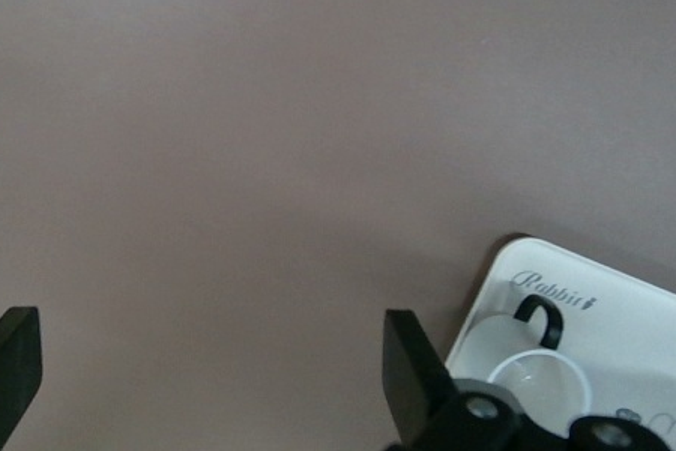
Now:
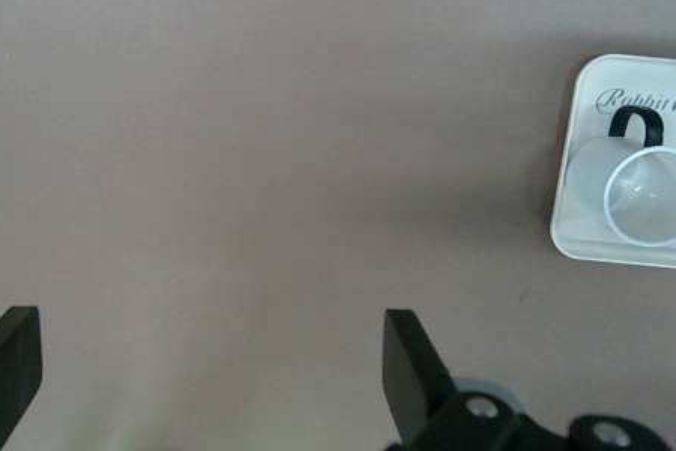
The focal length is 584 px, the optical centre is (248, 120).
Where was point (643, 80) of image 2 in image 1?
[562, 272]
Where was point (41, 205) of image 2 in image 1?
out of view
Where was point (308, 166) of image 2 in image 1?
[213, 256]
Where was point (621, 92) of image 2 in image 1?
[538, 277]
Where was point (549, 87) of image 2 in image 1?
[470, 251]
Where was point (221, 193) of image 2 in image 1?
[119, 256]
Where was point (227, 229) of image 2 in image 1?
[115, 293]
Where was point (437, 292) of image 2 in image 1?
[305, 418]
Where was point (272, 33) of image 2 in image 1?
[216, 116]
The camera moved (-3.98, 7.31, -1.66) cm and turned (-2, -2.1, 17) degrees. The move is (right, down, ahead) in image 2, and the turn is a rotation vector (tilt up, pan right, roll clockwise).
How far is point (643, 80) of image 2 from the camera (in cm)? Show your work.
In image 1: (562, 272)
Lens distortion: small
Without the rotation = (562, 272) rotated by (2, 2.1, -17) degrees = (617, 151)
Disparity in y = 151 − 80 = 71 px
Pixels from centre = 151 − 120 = 31 px
Depth = (focal length × move down − pixels from centre × move ahead) ÷ disparity = (584 × 7.31 − 31 × (-1.66)) ÷ 71 = (4269.04 − (-51.46)) ÷ 71 = 4320.5 ÷ 71 = 60.9 cm
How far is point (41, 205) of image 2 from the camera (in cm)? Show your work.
In image 1: out of view, so can't triangulate
Estimated depth ≈ 65.3 cm
